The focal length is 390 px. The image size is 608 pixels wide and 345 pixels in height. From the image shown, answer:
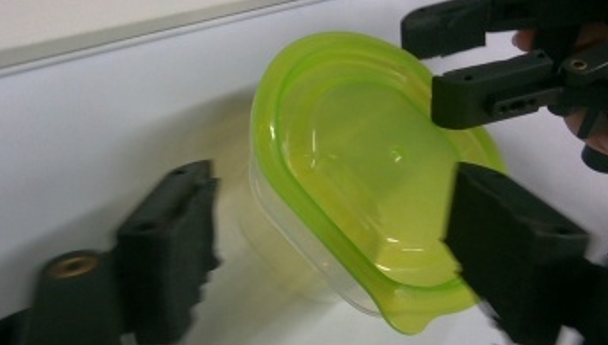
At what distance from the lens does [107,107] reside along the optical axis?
0.517ft

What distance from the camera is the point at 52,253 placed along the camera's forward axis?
124 mm

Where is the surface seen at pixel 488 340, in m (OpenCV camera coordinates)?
(0.092, 0.084, 0.193)

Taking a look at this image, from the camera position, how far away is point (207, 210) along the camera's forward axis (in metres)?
0.094

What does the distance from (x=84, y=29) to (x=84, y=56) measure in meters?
0.013

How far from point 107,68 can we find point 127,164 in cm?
4.8

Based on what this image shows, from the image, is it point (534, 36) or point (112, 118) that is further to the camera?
point (534, 36)

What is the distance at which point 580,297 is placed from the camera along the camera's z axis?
0.229 feet

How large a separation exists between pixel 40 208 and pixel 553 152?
0.354 metres

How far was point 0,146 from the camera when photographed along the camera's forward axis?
0.433 feet

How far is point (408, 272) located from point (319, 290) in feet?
0.192

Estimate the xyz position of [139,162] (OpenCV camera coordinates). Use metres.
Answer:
(-0.066, -0.004, 0.153)

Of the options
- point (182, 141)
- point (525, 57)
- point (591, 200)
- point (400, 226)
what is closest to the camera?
point (400, 226)

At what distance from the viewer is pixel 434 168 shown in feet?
0.474

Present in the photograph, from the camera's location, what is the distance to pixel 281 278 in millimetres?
158

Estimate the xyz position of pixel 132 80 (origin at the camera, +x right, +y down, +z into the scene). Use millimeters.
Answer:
(-76, -40, 169)

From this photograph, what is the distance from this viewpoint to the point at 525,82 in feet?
0.471

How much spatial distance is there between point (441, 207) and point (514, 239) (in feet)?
0.171

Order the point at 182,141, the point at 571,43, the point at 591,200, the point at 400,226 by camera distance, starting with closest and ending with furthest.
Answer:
the point at 400,226 < the point at 182,141 < the point at 571,43 < the point at 591,200

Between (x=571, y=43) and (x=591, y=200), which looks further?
(x=591, y=200)

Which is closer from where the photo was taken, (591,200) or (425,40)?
(425,40)

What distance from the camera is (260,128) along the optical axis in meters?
0.110
